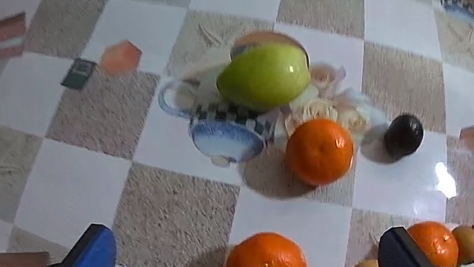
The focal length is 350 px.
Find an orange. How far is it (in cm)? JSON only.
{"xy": [318, 150], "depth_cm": 18.0}
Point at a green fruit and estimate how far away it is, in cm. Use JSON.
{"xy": [267, 75], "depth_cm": 19.6}
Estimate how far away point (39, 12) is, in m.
0.25
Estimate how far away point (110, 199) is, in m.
0.20
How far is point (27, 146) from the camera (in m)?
0.21
